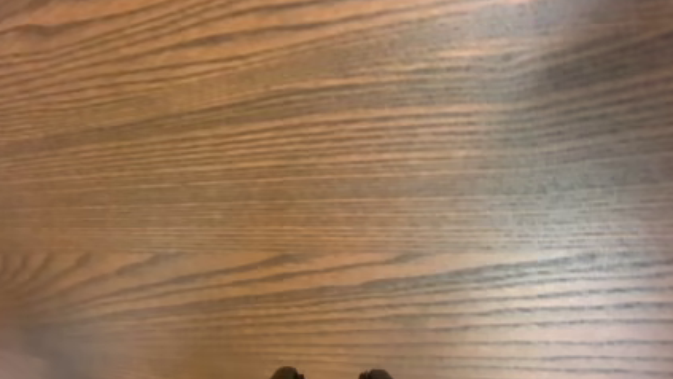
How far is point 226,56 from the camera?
0.837 feet

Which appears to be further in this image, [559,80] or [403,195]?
[403,195]

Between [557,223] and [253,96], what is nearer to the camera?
[557,223]

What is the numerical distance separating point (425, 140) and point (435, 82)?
2.7cm

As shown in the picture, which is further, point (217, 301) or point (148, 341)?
point (148, 341)

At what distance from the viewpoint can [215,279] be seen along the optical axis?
1.088ft

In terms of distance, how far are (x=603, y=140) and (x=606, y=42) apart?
3.7 cm

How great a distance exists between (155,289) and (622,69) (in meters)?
0.313

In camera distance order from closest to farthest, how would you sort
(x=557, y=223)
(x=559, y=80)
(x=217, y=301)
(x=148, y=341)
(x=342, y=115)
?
(x=559, y=80) < (x=557, y=223) < (x=342, y=115) < (x=217, y=301) < (x=148, y=341)

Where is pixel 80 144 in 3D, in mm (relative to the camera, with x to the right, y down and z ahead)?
(-165, -29, 329)

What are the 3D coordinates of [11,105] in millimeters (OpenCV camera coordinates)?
(-217, -56, 341)

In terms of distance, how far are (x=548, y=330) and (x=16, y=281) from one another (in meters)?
0.431

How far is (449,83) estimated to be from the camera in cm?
21.6

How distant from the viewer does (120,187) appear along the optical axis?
0.331m

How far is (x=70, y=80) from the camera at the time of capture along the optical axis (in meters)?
0.307

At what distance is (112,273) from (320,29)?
25.5 cm

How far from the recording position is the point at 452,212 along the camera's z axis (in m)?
0.241

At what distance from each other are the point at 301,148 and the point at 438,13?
0.093 metres

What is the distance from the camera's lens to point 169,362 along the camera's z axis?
0.398 m

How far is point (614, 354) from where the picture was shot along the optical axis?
0.238 metres

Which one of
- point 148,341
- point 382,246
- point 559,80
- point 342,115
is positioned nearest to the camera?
point 559,80

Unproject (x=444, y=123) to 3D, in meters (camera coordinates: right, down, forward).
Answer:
(0.047, -0.028, 0.225)

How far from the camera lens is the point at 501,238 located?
23.7cm
